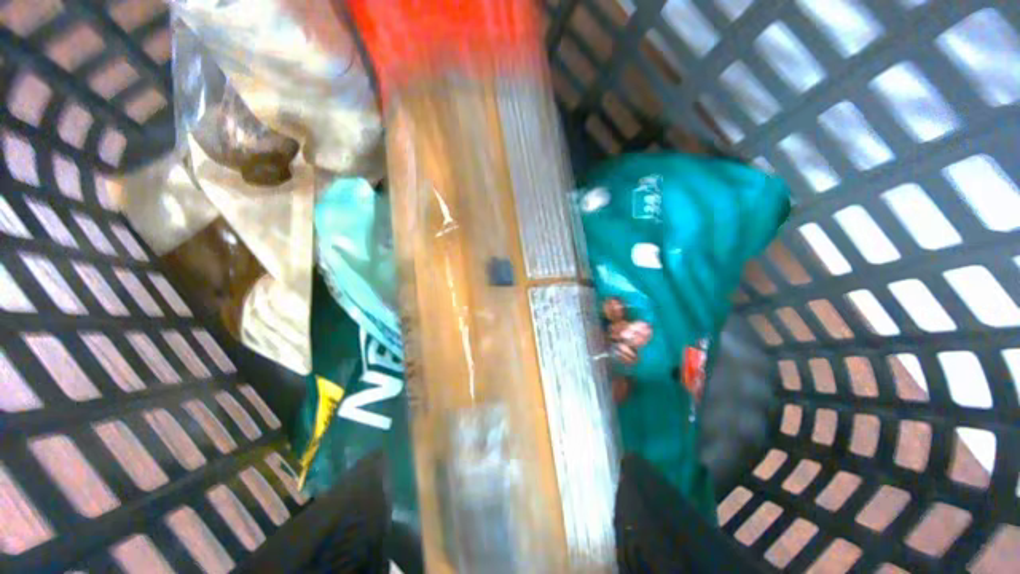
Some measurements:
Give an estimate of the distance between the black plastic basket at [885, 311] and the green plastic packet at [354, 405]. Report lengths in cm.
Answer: 22.9 cm.
